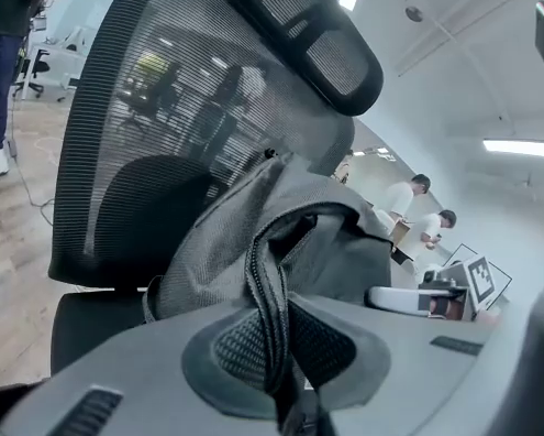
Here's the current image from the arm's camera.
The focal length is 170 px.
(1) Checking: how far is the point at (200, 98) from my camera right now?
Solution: 18.1 cm
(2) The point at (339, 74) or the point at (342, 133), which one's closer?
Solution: The point at (339, 74)
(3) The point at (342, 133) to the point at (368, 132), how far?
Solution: 315.2 cm
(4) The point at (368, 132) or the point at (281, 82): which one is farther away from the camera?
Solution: The point at (368, 132)
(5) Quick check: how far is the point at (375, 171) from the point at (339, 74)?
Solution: 484.8 cm
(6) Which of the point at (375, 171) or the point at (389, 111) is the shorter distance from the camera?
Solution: The point at (389, 111)
